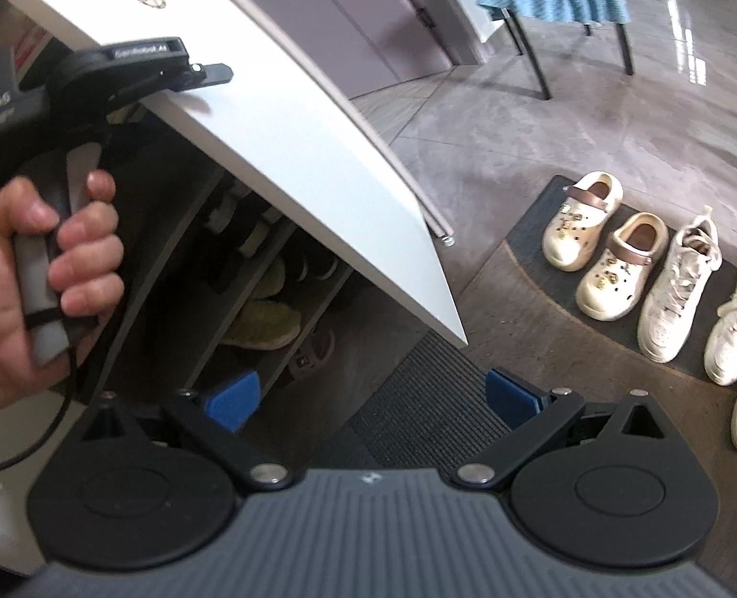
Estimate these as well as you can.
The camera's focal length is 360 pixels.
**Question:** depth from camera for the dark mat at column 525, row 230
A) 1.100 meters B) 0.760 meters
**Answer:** B)

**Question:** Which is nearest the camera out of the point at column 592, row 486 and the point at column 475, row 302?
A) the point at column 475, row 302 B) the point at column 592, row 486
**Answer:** B)

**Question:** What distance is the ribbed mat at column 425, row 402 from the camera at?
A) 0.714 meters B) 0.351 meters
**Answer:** A)

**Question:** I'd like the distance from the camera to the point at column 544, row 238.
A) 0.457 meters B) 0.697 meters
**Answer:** B)

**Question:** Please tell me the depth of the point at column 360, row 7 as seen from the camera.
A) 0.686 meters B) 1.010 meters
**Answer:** B)

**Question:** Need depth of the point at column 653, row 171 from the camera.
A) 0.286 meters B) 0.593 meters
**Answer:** B)

